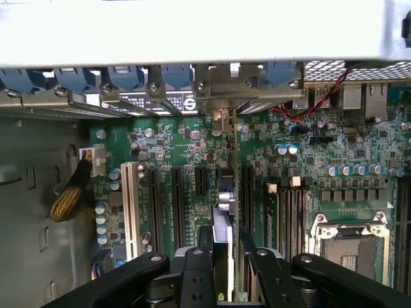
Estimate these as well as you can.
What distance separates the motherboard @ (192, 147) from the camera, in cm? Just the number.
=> 22.1
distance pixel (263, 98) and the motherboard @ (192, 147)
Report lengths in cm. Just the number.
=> 11.6
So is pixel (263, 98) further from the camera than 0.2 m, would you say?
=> No.
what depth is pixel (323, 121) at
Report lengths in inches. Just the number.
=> 8.4
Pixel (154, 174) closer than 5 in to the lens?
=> No.
